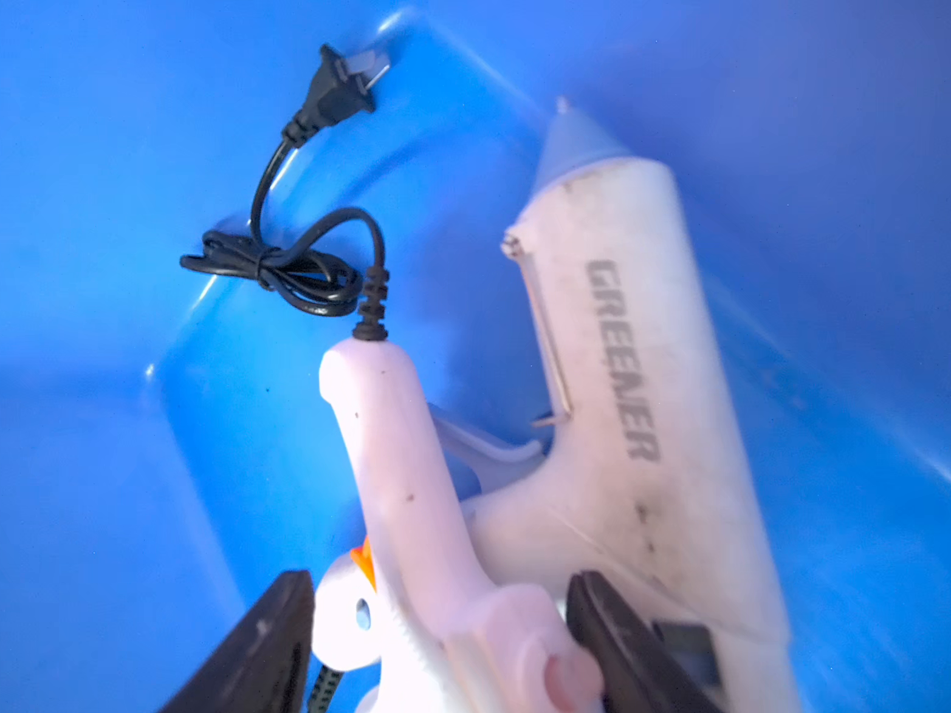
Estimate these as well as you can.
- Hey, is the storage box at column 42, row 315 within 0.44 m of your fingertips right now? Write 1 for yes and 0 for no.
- 1
